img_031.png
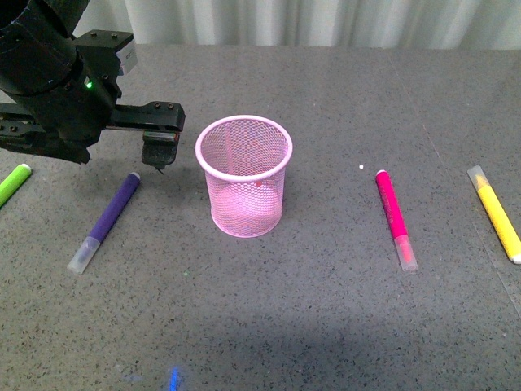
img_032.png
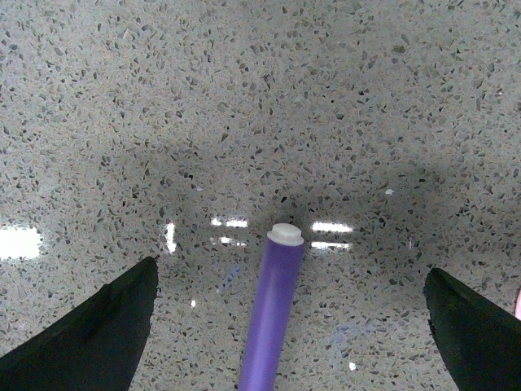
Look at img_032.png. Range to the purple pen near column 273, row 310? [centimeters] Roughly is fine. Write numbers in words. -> Thirteen centimetres
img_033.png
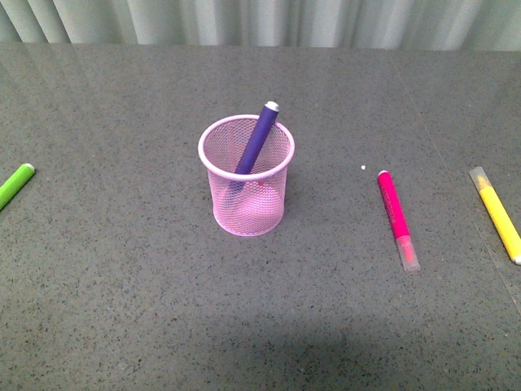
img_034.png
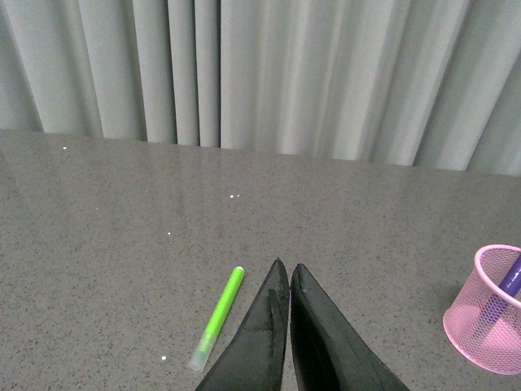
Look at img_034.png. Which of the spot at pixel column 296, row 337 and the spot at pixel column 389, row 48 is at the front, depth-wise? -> The spot at pixel column 296, row 337
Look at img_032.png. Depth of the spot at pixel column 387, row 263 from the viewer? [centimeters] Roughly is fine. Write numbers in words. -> Thirteen centimetres
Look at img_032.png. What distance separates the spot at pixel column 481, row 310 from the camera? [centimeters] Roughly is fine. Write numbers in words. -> Eight centimetres
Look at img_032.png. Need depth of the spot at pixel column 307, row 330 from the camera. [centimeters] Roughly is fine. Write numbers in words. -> Fourteen centimetres
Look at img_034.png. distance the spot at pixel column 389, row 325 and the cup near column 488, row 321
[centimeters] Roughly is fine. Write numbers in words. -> Nine centimetres
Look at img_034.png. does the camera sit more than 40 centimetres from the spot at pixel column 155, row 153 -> Yes
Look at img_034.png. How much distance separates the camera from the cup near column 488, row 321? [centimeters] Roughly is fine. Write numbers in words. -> Thirty centimetres
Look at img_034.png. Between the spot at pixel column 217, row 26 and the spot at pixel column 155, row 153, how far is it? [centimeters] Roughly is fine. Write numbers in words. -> Twenty-eight centimetres
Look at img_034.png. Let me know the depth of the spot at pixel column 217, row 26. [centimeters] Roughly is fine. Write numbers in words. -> Fifty-nine centimetres
